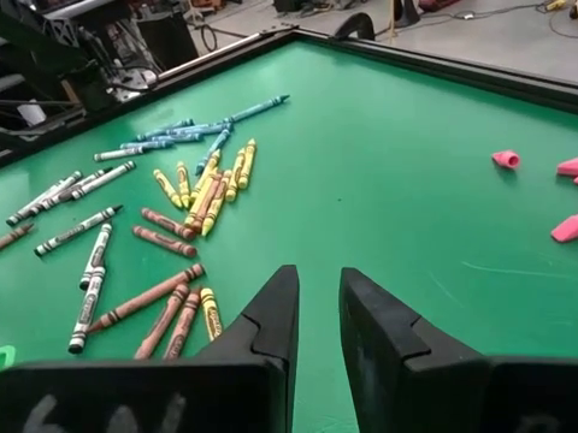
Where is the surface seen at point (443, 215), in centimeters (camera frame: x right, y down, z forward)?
(11.4, 0.0, 29.3)

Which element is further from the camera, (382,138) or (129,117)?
(129,117)

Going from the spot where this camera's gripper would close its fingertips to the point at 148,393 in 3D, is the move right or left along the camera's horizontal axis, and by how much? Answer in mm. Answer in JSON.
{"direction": "left", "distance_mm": 22}

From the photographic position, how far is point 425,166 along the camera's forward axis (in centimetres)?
34.5

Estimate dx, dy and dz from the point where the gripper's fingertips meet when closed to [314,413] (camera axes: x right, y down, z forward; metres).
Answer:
(0.004, 0.081, 0.091)

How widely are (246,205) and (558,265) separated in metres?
0.241

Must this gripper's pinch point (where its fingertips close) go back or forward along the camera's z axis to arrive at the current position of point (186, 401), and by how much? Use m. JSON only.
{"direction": "back", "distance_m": 0.072}

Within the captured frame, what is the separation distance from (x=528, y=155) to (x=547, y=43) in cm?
295.4

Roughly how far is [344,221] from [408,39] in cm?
347.7

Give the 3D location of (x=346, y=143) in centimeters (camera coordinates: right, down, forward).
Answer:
(5.9, -7.5, 40.8)

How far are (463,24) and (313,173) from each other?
3549 mm

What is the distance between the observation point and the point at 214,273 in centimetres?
30.2

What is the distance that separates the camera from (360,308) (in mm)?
86

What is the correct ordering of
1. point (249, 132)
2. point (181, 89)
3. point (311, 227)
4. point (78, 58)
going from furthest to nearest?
point (181, 89), point (78, 58), point (249, 132), point (311, 227)

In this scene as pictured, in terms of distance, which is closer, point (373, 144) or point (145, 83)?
point (373, 144)

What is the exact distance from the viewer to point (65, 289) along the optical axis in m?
0.332

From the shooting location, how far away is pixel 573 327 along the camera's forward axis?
0.669 ft

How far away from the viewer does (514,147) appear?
0.336 m

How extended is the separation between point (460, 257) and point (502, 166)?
0.358ft

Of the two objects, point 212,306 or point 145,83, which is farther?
point 145,83

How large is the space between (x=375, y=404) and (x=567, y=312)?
18.8 centimetres

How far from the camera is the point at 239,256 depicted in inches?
12.23

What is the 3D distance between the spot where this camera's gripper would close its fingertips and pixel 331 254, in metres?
0.182

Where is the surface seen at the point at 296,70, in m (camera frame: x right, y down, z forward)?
(0.012, -0.228, 0.618)

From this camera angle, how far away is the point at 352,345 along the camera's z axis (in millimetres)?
93

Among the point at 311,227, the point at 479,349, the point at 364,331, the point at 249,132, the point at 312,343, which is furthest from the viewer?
the point at 249,132

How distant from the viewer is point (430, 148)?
0.365 meters
